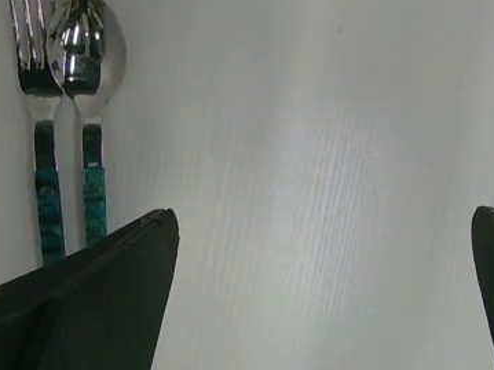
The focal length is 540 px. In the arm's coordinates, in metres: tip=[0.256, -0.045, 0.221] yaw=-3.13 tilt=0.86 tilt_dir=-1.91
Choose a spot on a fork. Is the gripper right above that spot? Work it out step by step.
Fork: at (41, 90)
Spot straight below the gripper: (208, 160)
Offset right in the image: about -0.092 m
Offset up in the image: about 0.044 m
Image right, in the arm's axes = (cos(yaw), sin(yaw)) = (cos(-3.13), sin(-3.13)) = (-1.000, -0.012)
Image up, in the arm's axes = (-sin(yaw), cos(yaw)) = (0.012, -1.000)
Move = offset right * image right + offset up * image up = -0.092 * (-1.000, -0.012) + 0.044 * (0.012, -1.000) = (0.093, -0.043) m
Goal = tip + move = (0.256, -0.045) + (0.093, -0.043) = (0.349, -0.088) m
Length of the move = sqrt(0.093^2 + (-0.043)^2) = 0.102 m
Lined up (within 0.02 m)? 0.102 >= 0.02, so no
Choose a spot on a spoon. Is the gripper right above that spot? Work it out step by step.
Spoon: at (84, 40)
Spot straight below the gripper: (208, 160)
Offset right in the image: about -0.068 m
Offset up in the image: about 0.069 m
Image right, in the arm's axes = (cos(yaw), sin(yaw)) = (cos(-3.13), sin(-3.13)) = (-1.000, -0.012)
Image up, in the arm's axes = (-sin(yaw), cos(yaw)) = (0.012, -1.000)
Move = offset right * image right + offset up * image up = -0.068 * (-1.000, -0.012) + 0.069 * (0.012, -1.000) = (0.069, -0.068) m
Goal = tip + move = (0.256, -0.045) + (0.069, -0.068) = (0.325, -0.113) m
Length of the move = sqrt(0.069^2 + (-0.068)^2) = 0.097 m
Lined up (within 0.02 m)? 0.097 >= 0.02, so no
